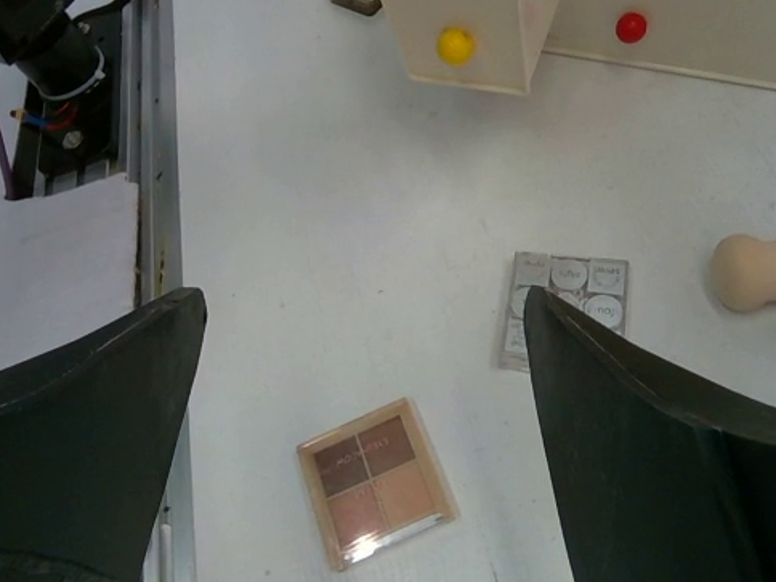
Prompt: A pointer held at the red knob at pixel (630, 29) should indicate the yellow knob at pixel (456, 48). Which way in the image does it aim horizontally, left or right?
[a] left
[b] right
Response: a

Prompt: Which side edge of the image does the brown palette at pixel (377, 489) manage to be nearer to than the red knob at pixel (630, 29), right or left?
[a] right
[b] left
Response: b

